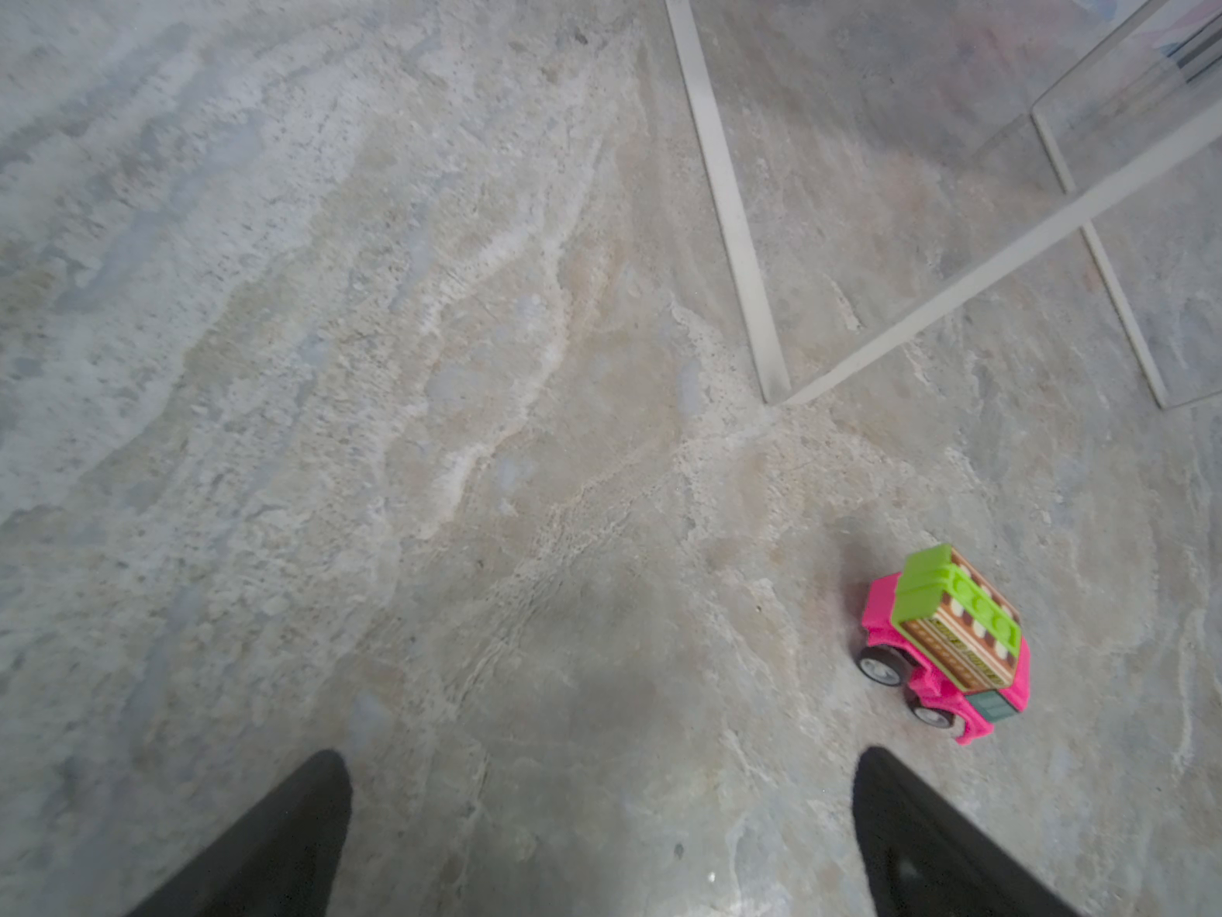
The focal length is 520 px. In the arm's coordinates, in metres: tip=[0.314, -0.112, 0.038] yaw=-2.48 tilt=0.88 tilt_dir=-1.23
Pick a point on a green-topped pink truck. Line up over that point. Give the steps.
Green-topped pink truck: pixel (946, 645)
Where the gripper would land: (552, 756)
Gap right in the picture ≈ 0.100 m
Gap up in the picture ≈ 0.023 m
Picture right, in the arm's axes = (cos(yaw), sin(yaw)) = (cos(-2.48), sin(-2.48)) = (-0.789, -0.614)
Picture up, in the arm's axes = (-sin(yaw), cos(yaw)) = (0.614, -0.789)
Move = gap right * picture right + gap up * picture up = 0.100 * (-0.789, -0.614) + 0.023 * (0.614, -0.789) = (-0.065, -0.080) m
Target = tip + move = (0.314, -0.112) + (-0.065, -0.080) = (0.249, -0.192) m
Distance to move = sqrt((-0.065)^2 + (-0.080)^2) = 0.103 m
Already lined up (within 0.02 m)? 0.103 >= 0.02, so no
